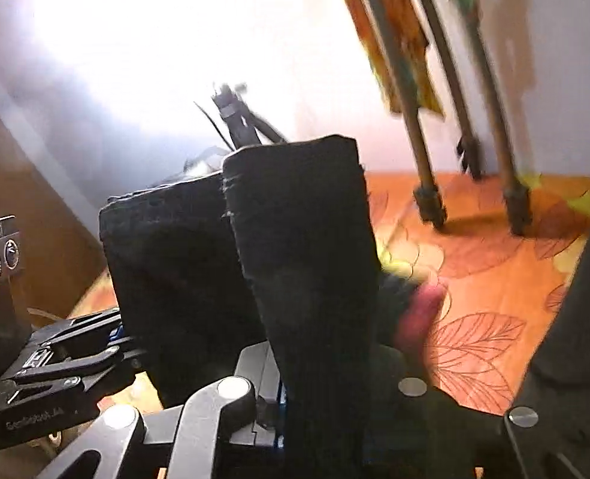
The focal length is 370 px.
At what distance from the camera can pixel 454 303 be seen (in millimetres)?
280

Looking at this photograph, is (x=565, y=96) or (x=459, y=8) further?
(x=565, y=96)

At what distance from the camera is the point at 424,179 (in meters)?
0.315

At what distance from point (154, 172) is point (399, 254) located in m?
0.677

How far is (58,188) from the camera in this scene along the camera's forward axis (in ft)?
5.323

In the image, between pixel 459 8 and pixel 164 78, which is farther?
pixel 164 78

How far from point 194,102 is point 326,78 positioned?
0.825 feet

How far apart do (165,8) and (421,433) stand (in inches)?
21.09

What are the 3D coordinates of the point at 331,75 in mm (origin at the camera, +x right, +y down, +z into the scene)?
(40, -186, 390)

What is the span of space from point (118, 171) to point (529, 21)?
3.341 ft

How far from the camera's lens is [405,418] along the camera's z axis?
7.1 cm

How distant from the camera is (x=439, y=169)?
15.78 inches

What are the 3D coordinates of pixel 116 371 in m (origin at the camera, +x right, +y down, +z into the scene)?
(-0.087, 0.064, 0.156)

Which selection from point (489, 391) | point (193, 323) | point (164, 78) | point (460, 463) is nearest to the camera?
point (460, 463)

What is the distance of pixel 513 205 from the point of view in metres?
0.274

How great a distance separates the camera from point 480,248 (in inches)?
11.92

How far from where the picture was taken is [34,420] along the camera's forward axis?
12.6cm

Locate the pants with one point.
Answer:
[306,276]
